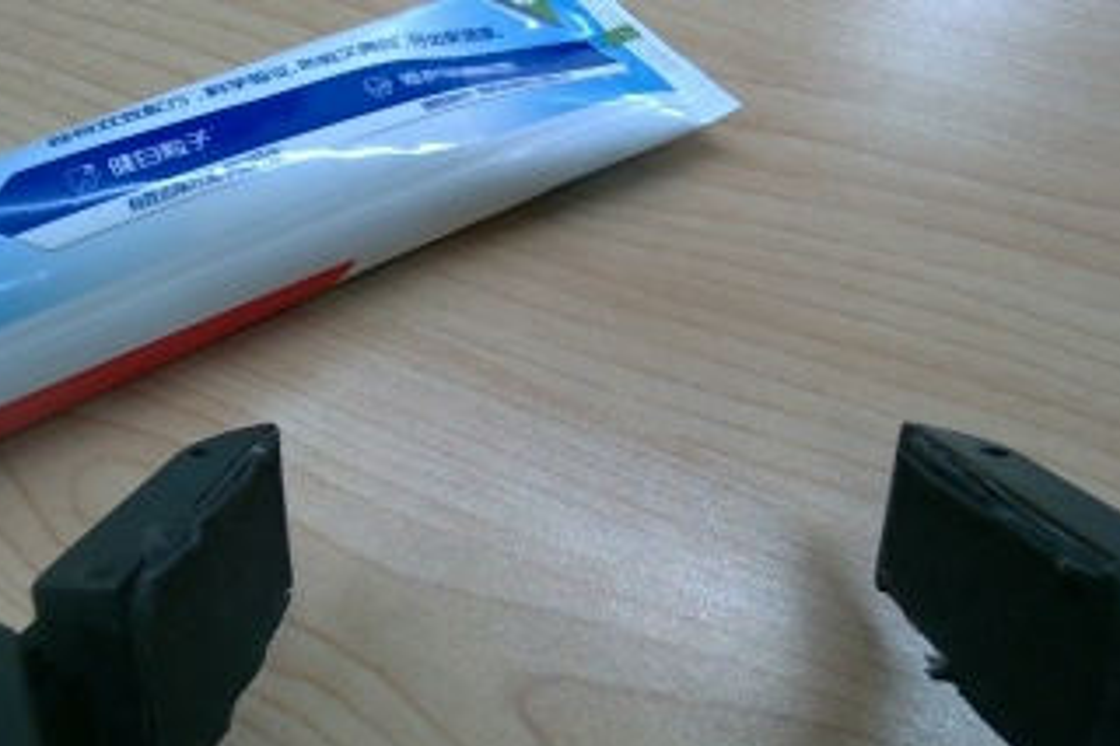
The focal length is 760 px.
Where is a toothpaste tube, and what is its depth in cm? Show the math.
Position in the image: (211, 194)
Opposite edges: (161, 96), (259, 321)
Size in pixels = sqrt((259 - 161)^2 + (321 - 96)^2) = 245 px
True size ≈ 3.8 cm
Depth = focal length * true size / size in pixels = 760 * 3.8 / 245 = 11.8 cm
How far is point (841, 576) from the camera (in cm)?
11.1
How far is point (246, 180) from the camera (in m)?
0.116
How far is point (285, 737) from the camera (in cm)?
10.5
